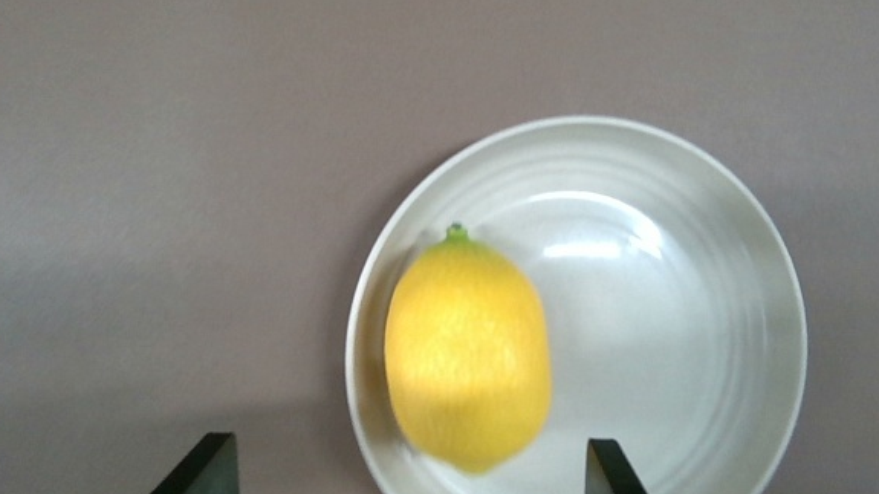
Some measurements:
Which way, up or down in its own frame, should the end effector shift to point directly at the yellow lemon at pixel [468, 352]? up
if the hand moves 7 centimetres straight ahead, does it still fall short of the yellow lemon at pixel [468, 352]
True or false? false
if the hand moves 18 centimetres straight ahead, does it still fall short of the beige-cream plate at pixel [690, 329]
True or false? false
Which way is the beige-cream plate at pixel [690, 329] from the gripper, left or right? right
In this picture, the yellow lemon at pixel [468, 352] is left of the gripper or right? right
